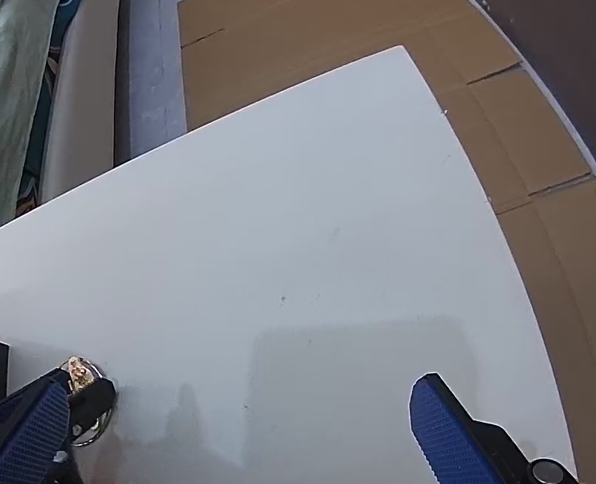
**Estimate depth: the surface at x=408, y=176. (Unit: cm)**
22 cm

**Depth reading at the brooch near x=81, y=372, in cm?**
23 cm

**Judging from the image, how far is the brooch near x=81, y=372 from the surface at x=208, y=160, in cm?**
15 cm

